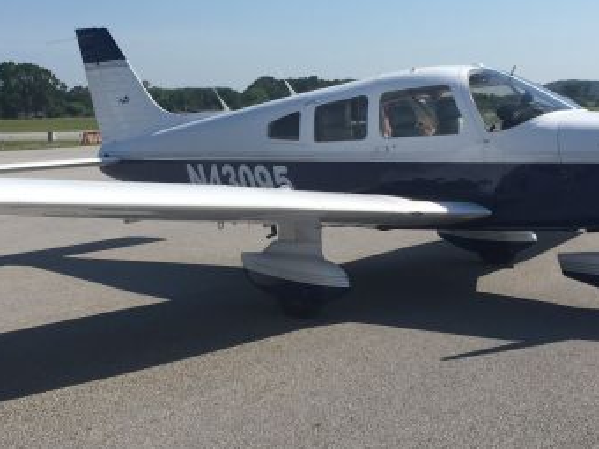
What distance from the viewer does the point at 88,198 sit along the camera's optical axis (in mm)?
5259

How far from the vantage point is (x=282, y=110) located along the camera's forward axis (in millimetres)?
9008

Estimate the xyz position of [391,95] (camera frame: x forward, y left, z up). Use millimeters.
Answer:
(8222, -924, 1290)

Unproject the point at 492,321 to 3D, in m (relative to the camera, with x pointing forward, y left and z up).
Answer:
(6.80, -1.55, -0.77)

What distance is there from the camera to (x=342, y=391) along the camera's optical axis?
5.10m

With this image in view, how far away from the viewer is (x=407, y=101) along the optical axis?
26.7ft

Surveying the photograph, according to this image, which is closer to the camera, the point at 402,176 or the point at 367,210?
the point at 367,210

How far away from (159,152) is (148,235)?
215 cm

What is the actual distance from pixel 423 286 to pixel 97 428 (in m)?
4.46

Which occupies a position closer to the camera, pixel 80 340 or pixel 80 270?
pixel 80 340

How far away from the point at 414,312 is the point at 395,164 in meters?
1.66

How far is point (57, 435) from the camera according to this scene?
4460 millimetres

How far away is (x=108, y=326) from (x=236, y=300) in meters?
1.40

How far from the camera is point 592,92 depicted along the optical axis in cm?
1199

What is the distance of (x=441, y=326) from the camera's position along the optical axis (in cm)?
665

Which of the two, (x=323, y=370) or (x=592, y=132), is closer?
(x=323, y=370)

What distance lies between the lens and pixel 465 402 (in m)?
4.86

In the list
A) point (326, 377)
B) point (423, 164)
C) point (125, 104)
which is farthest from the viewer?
point (125, 104)

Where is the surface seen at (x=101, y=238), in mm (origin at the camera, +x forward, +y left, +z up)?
(11816, 2850, -198)

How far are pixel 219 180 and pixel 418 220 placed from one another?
9.46 ft

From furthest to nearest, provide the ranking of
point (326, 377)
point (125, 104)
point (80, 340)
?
point (125, 104)
point (80, 340)
point (326, 377)

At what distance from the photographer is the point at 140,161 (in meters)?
10.5

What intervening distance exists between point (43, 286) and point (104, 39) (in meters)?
4.99
